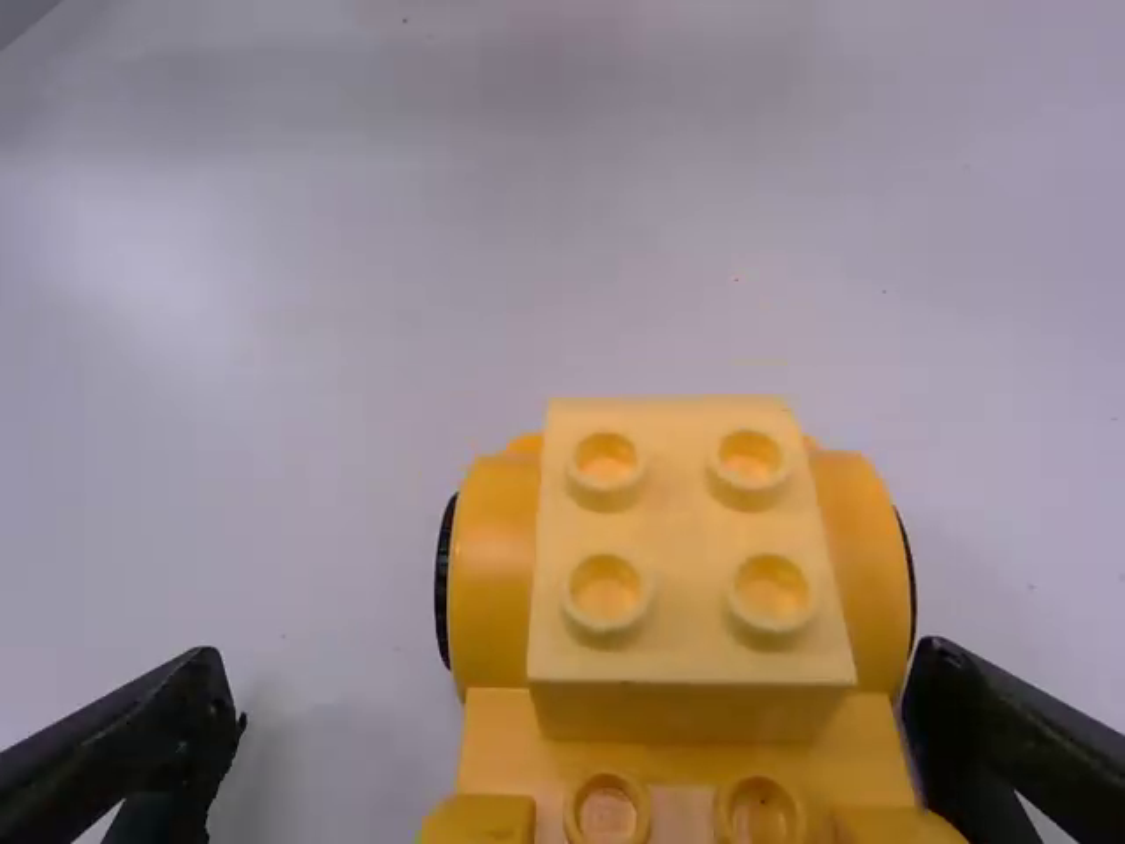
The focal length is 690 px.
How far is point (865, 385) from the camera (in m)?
0.138
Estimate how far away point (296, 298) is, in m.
0.170
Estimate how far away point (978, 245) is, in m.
0.164
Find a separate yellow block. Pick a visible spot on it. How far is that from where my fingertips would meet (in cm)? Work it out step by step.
Where the fingertips would meet: at (569, 683), depth ≈ 9.5 cm
Separate yellow block: at (689, 616), depth ≈ 7.0 cm
Ahead = object depth − fingertip depth = 7.0 − 9.5 = -2.5 cm
Right of the fingertips ≈ 1.2 cm
Down from the fingertips ≈ -1.6 cm
Distance = √(ahead² + right² + down²) = √((-2.5)² + 1.2² + (-1.6)²) = 3.2 cm
